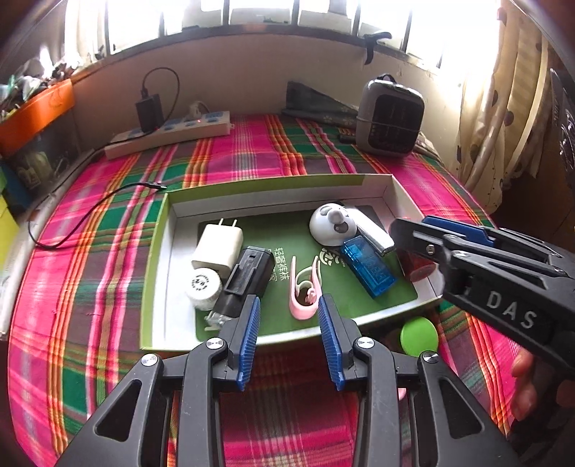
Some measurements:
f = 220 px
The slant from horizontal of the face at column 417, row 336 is 1 degree.
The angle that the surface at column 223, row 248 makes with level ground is 1 degree.
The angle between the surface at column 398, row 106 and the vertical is 5 degrees.
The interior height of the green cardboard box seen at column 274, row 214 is 3.3 centimetres.
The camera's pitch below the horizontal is 48 degrees.
